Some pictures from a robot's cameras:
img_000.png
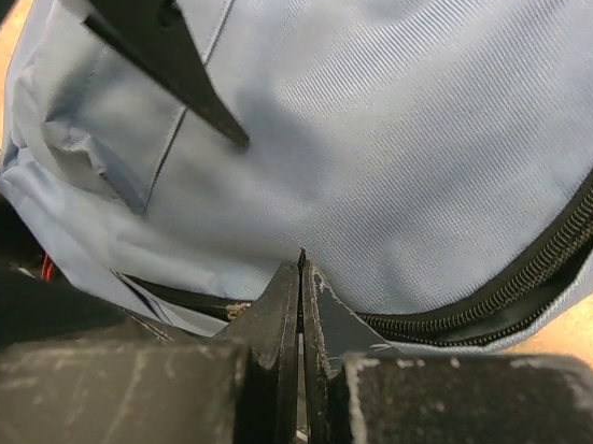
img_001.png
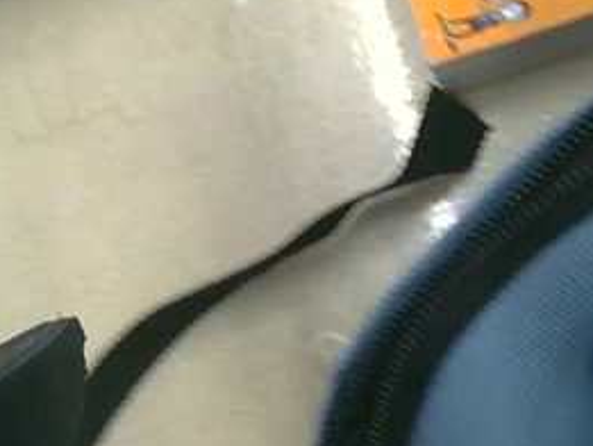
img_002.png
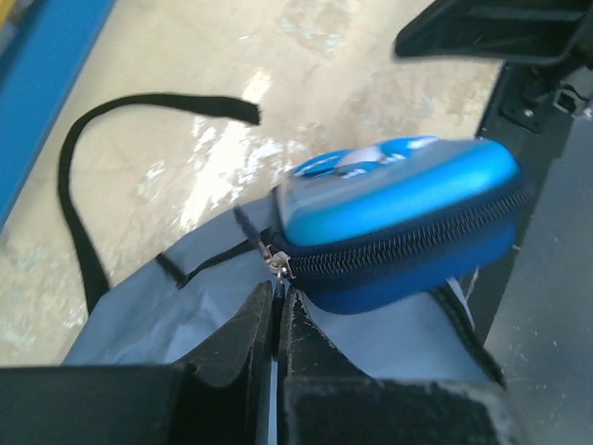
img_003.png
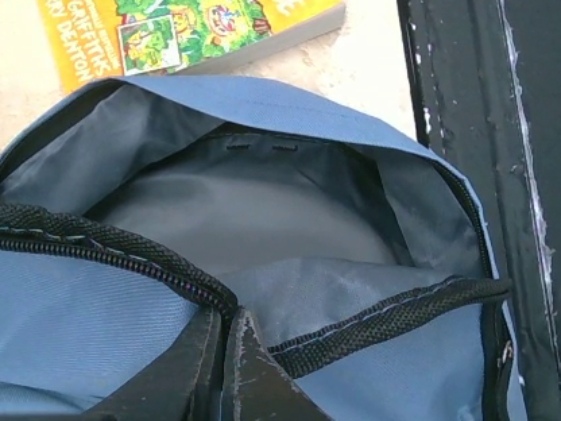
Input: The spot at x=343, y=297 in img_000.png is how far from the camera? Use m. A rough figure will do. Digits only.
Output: 0.17
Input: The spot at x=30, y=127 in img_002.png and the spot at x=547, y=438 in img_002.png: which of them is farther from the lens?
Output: spot at x=547, y=438 in img_002.png
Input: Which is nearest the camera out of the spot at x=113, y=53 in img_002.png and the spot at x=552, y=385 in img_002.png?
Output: spot at x=113, y=53 in img_002.png
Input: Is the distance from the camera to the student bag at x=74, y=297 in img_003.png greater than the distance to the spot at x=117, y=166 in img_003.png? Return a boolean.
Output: False
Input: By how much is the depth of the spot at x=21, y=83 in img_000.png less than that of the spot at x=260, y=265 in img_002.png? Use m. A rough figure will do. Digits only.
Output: 0.08
